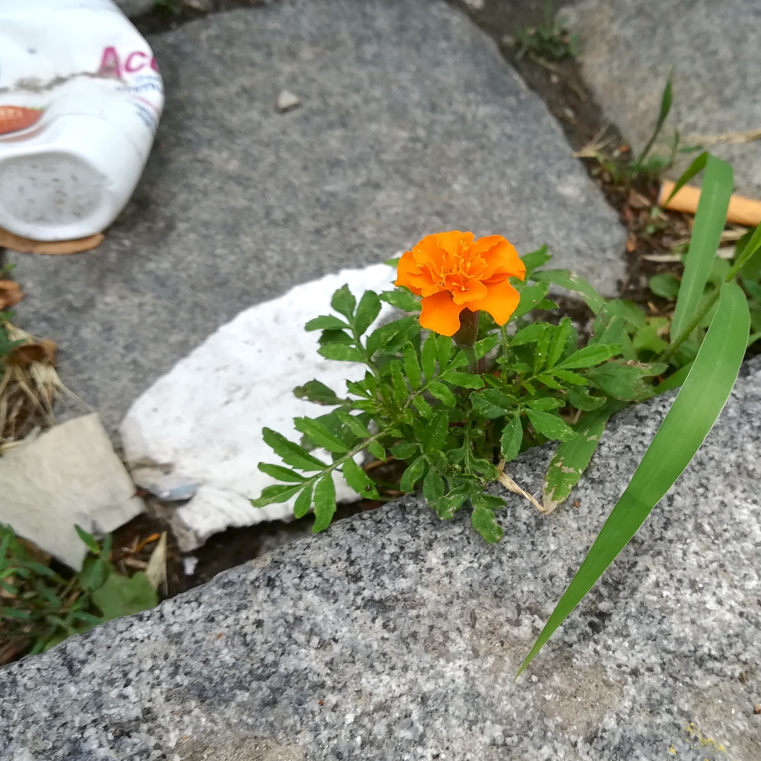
Q: Given the cardboard scrap located at <59, 487> and the dried leaf located at <27, 243>, return the one closer to the camera.
A: cardboard scrap
Q: If I drew a straight line from the dried leaf located at <27, 243> to the cardboard scrap located at <59, 487>, how long would it be in cm? Just the number.
A: 9.0
Q: Find how much deeper the white styrofoam fragment located at <238, 408> is than the spot at <521, 546> in this image. Measure in cm. Just the number.
A: 7.0
Q: How far into the scene is the spot at <92, 154>, counting from the camera in cm? Just the number.
A: 25.4
Q: Who's farther from the camera here, the spot at <74, 445> or the spot at <653, 238>?
A: spot at <653, 238>
Q: Q: distance between the spot at <74, 445> and the white styrofoam fragment located at <238, 408> in cm? Just the number.
A: 4.9
